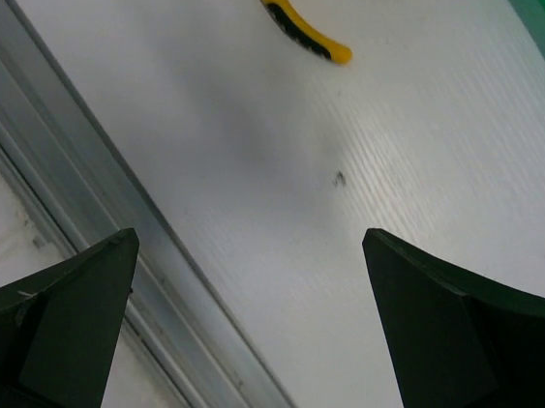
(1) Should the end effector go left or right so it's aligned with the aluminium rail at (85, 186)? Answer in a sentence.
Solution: In the photo, the aluminium rail at (85, 186) is found to the left of the gripper.
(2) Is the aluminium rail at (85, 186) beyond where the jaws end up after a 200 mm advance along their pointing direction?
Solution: no
